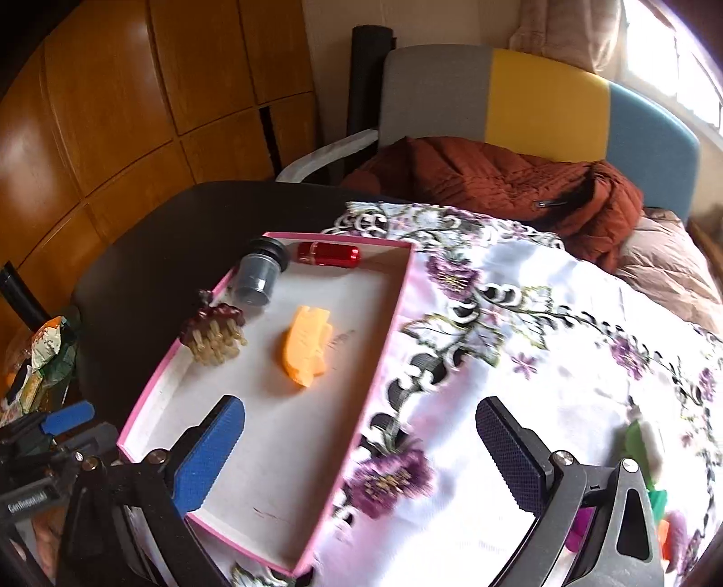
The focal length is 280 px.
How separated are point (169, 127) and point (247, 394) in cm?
95.7

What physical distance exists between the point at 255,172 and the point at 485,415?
1.22m

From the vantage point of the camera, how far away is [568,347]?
20.8 centimetres

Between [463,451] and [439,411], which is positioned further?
[439,411]

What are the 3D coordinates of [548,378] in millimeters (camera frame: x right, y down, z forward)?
(161, 53, 193)

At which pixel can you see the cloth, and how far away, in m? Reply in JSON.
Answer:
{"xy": [520, 361], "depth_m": 0.205}

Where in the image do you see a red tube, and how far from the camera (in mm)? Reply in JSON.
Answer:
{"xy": [330, 254], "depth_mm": 290}

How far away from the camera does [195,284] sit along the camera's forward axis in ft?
1.07

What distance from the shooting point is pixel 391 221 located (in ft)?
1.12

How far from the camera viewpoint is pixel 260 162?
1003 millimetres

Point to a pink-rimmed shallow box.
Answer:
(381, 342)

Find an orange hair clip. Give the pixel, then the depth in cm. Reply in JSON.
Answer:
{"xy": [305, 346], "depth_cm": 20.6}

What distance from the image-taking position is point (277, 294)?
284mm

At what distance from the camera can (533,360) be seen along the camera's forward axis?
20.5 cm

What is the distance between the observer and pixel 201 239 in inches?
16.19

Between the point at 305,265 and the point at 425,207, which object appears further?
the point at 425,207

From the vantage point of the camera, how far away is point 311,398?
20.5cm

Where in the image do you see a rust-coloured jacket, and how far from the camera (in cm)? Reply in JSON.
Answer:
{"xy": [497, 181], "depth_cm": 51.0}

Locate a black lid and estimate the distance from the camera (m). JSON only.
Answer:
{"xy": [269, 250], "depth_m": 0.267}

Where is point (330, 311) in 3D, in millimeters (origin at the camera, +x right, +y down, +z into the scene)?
(-27, -4, 262)

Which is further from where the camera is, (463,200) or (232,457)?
(463,200)

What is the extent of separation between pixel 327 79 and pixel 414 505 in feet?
5.01

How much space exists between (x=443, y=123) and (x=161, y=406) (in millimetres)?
941
